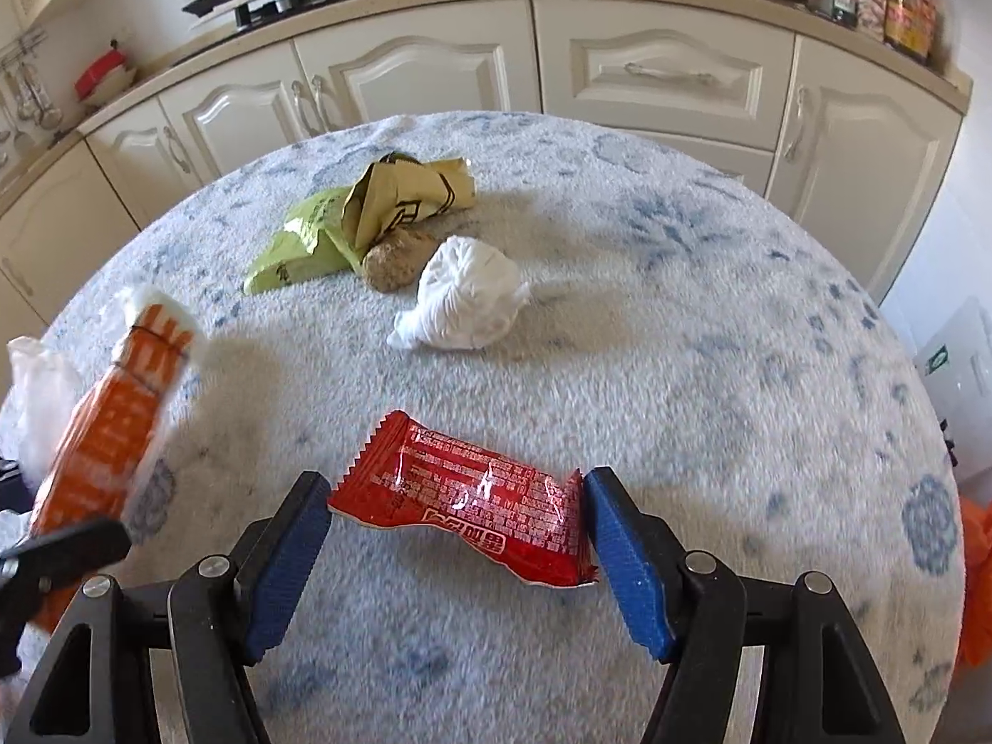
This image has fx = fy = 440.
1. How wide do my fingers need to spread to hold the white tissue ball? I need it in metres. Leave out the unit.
0.033
